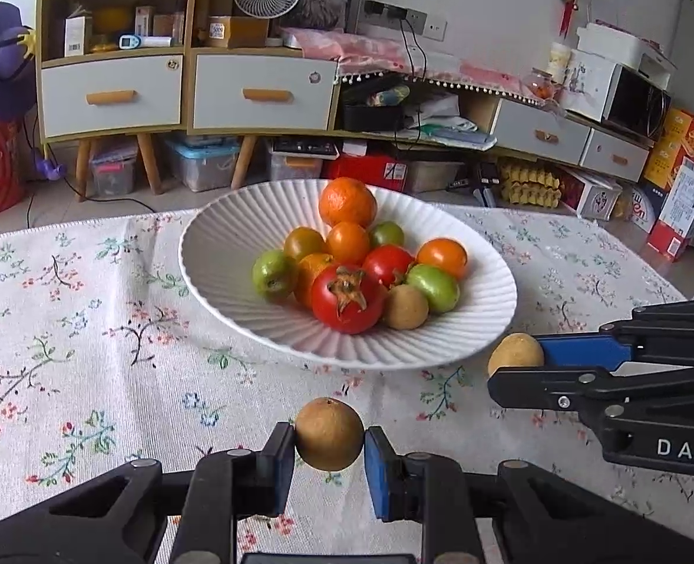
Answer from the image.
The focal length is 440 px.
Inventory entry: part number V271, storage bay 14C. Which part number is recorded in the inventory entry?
V271

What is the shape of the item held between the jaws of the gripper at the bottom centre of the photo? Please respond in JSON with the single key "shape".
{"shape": "round"}

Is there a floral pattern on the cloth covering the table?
Yes, there is.

Would you say the brown longan @ [330, 432] lies more than 10 cm from where the camera is? True or false?
True.

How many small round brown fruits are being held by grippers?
Two.

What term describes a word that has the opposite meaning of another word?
An antonym.

